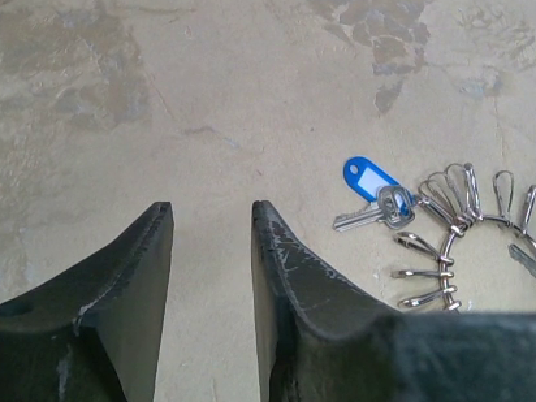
**Which direction, right or left, takes the gripper closer to the blue tag seen at (364, 176)?**
Right

**Would a 60 millimetres forward shift leave the gripper's fingertips beyond the blue tag seen at (364, 176)? (yes/no)**
No

